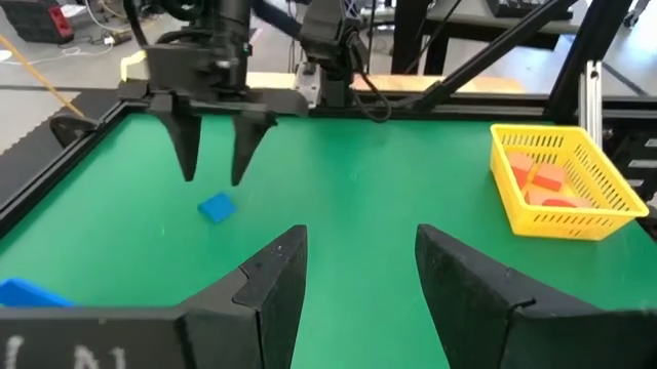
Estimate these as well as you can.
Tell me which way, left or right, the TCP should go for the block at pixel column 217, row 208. left
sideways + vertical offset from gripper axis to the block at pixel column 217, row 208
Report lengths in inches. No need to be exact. left by 6 inches and down by 4 inches
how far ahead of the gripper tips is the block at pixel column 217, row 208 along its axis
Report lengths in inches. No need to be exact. 11 inches
